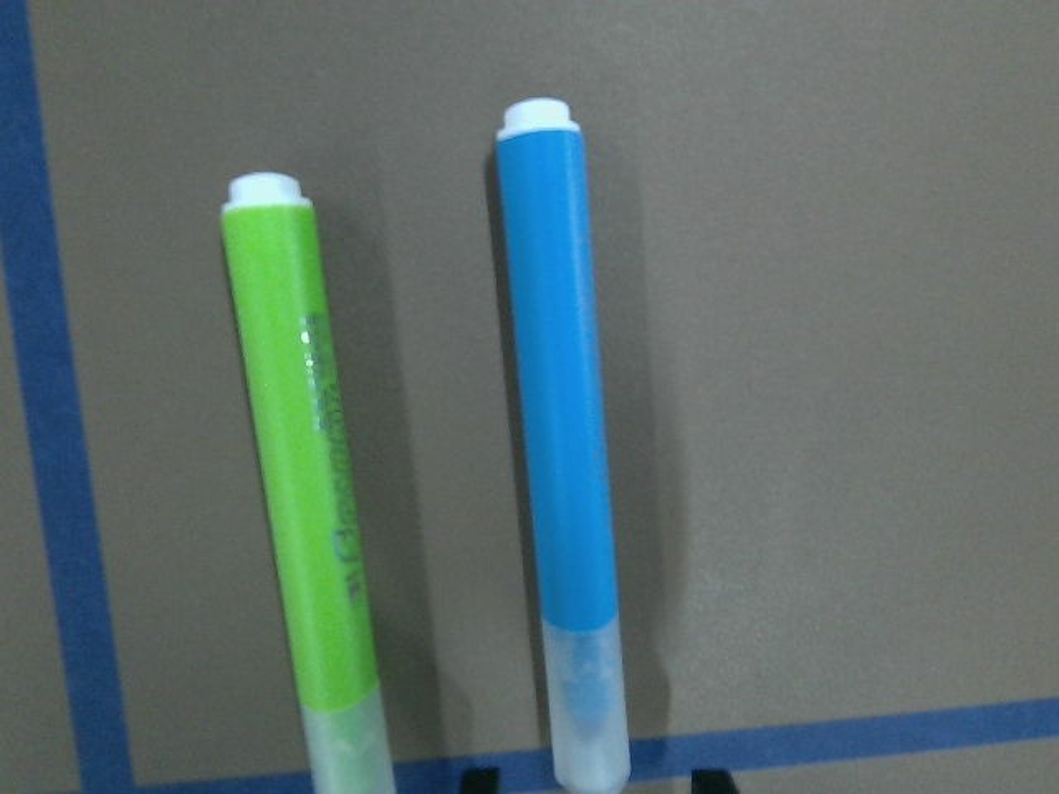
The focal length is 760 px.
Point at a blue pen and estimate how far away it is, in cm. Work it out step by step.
Pixel: (538, 141)
Edge pixels: (526, 449), (604, 443)
Size in pixels = √((604 − 526)² + (449 − 443)²) = 78 px
True size ≈ 1.5 cm
Depth = focal length × true size ÷ size in pixels = 760 × 1.5 ÷ 78 = 14.6 cm
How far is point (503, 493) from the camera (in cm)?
15.5
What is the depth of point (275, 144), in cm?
14.1
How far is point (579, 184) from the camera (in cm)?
13.8
